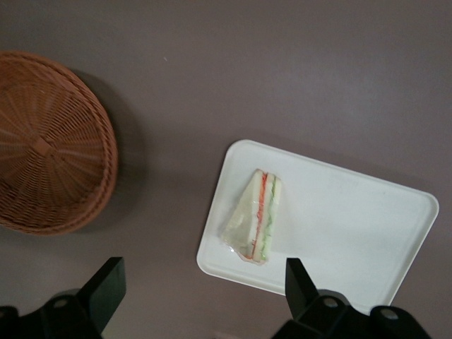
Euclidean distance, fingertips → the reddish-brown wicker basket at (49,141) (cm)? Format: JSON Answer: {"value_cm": 43.0}
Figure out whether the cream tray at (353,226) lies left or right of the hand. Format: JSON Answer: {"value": "right"}
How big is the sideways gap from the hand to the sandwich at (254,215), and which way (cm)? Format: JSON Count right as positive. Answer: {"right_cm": 6.0}
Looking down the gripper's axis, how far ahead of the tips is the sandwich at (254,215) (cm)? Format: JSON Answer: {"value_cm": 30.2}
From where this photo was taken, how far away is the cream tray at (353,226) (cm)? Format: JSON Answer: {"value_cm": 48.7}
